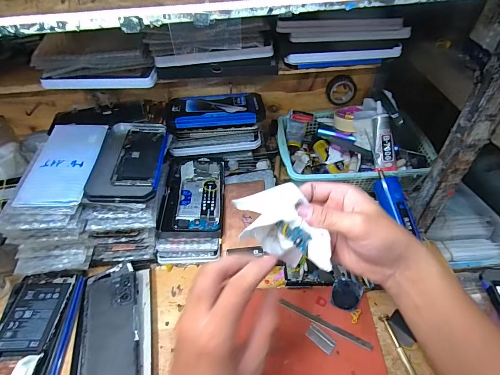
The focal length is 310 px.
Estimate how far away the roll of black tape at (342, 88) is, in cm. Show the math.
Edge pixels: (325, 90), (357, 90)
True size ≈ 6.2 cm
Size in pixels = 357 - 325 = 32 px
Depth = focal length × true size / size in pixels = 310 × 6.2 / 32 = 60.1 cm
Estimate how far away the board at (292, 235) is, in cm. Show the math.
Edge pixels: (276, 224), (307, 253)
True size ≈ 4.3 cm
Size in pixels = √((307 - 276)² + (253 - 224)²) = 42 px
Depth = focal length × true size / size in pixels = 310 × 4.3 / 42 = 31.7 cm
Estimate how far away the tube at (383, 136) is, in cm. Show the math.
Edge pixels: (377, 101), (386, 170)
True size ≈ 12.4 cm
Size in pixels = √((386 - 377)² + (170 - 101)²) = 70 px
Depth = focal length × true size / size in pixels = 310 × 12.4 / 70 = 54.9 cm
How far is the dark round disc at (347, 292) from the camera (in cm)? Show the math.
Edge pixels: (331, 290), (361, 298)
True size ≈ 4.4 cm
Size in pixels = √((361 - 331)² + (298 - 290)²) = 31 px
Depth = focal length × true size / size in pixels = 310 × 4.4 / 31 = 44.0 cm
